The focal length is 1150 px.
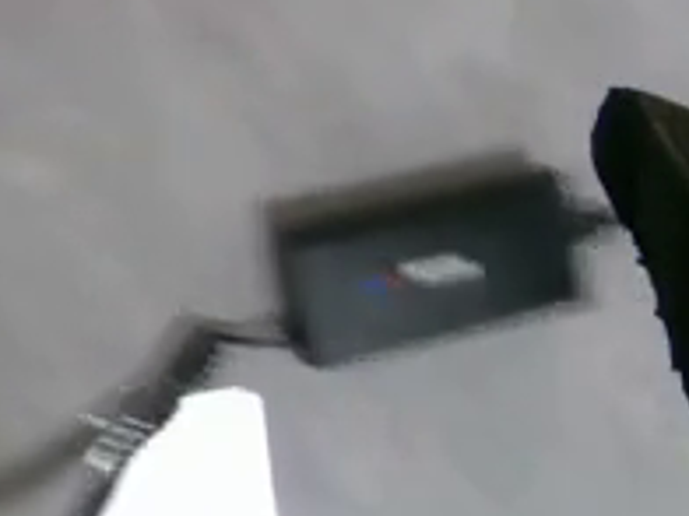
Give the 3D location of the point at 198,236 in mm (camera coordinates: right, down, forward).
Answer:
(-100, -15, 781)

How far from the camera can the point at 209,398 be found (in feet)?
2.584

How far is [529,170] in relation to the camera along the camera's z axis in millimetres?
841

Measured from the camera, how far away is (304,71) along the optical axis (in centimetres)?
79.0

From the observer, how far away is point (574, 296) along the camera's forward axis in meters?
0.829

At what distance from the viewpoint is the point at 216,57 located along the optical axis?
0.769 meters

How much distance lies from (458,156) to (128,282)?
0.246 metres

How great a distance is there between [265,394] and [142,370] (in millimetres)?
85

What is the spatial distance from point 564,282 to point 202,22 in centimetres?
29.9

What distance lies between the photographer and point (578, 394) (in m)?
0.872

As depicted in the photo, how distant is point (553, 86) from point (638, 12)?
8.3 centimetres

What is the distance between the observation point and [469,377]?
843mm

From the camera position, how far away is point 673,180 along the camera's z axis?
131 millimetres

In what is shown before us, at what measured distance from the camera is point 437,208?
2.605ft

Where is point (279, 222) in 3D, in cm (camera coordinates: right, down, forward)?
(-4.7, -2.5, 79.6)

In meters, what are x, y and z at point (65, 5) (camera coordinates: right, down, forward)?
(-0.183, -0.167, 0.731)

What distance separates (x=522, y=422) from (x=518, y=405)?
1.3 cm
